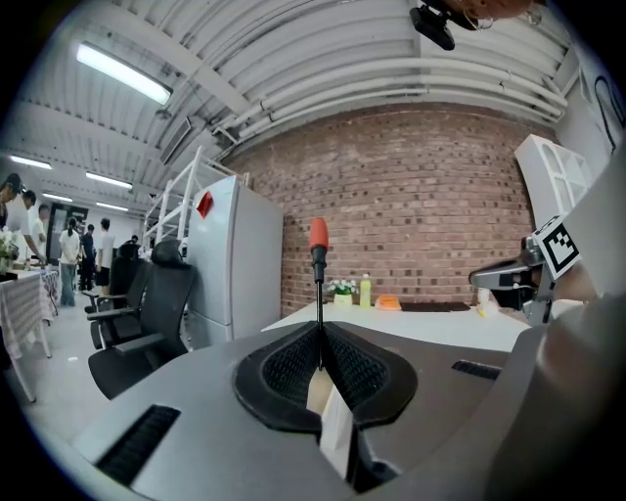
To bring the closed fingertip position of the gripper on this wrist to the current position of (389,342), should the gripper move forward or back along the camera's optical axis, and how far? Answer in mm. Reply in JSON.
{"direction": "back", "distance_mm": 40}

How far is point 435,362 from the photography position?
0.152 feet

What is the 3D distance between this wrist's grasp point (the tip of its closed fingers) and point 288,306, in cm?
121.7

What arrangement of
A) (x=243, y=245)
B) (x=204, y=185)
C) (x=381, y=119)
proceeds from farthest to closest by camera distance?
(x=204, y=185) > (x=381, y=119) > (x=243, y=245)

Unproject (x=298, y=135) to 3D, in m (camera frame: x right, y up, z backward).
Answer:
(-0.205, 1.209, -1.328)

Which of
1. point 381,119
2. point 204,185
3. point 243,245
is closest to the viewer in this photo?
point 243,245

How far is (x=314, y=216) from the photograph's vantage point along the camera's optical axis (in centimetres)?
118.3

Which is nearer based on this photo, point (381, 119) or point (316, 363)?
point (316, 363)

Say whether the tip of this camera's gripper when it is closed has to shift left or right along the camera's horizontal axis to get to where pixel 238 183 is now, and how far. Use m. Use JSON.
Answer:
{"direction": "left", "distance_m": 0.472}

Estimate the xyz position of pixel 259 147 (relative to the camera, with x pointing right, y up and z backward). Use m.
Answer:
(-0.724, 1.271, -1.547)

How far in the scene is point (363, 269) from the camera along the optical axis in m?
1.008

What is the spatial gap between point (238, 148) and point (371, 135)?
1.769 meters

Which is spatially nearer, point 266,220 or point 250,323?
point 250,323

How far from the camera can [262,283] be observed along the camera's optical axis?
0.973 metres

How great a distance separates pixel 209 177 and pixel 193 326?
1320mm

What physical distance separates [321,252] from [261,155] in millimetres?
1903

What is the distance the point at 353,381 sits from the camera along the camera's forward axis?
0.067 metres

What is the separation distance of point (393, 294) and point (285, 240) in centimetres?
95.5

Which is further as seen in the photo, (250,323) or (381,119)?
(381,119)

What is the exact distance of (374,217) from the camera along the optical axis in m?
1.004

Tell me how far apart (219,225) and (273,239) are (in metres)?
0.422

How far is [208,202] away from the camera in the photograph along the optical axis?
2.531 ft

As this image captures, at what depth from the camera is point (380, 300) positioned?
2.860ft

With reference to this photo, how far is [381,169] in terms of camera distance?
0.998m

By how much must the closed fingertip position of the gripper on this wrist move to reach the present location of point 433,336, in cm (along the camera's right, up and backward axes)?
(45.9, -29.7, -34.7)

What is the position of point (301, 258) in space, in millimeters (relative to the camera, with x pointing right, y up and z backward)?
(-134, -74, -1197)

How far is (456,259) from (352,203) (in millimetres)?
834
